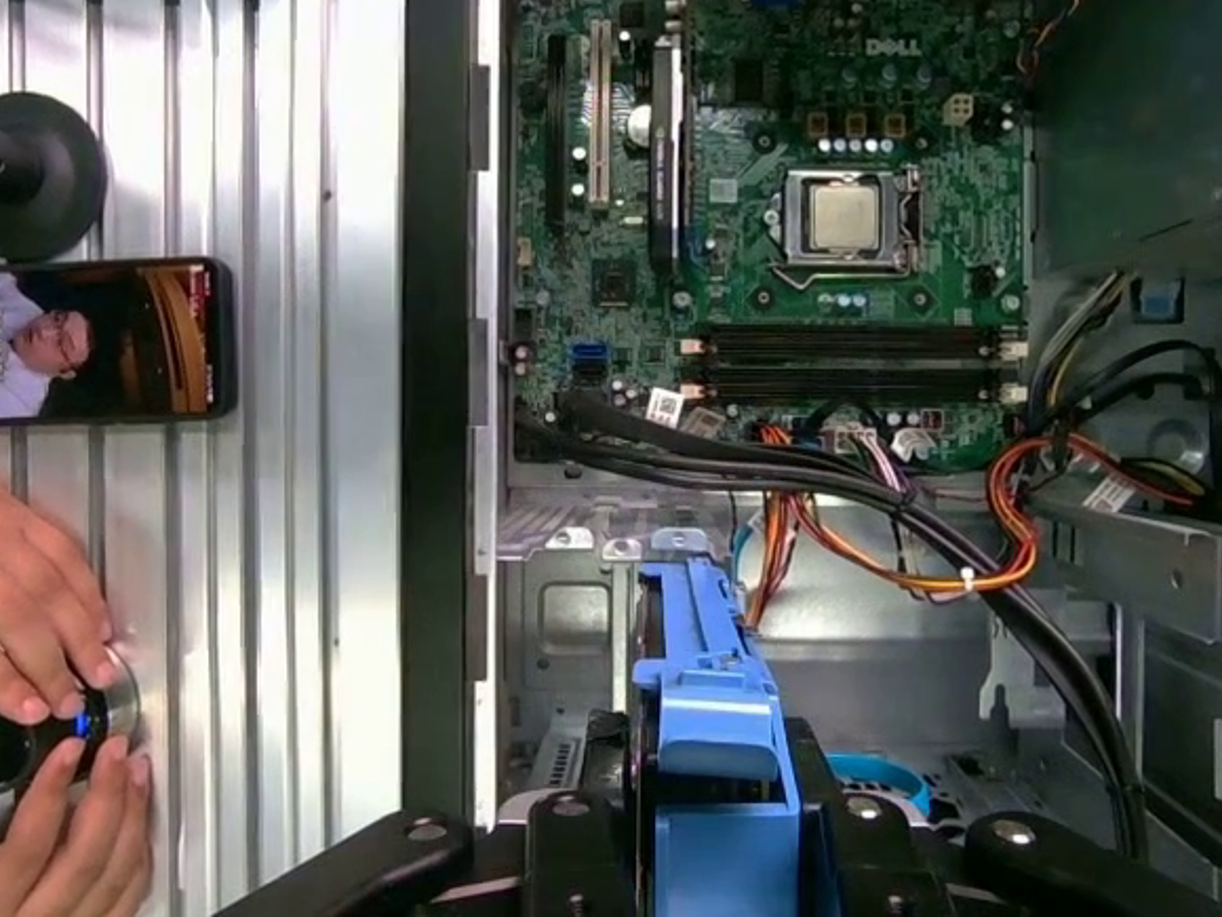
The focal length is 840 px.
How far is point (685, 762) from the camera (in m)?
0.118
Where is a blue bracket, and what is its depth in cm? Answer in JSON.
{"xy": [727, 859], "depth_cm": 11.5}
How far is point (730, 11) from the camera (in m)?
0.396
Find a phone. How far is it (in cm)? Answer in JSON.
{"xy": [106, 342], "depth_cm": 40.2}
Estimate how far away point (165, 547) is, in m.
0.415
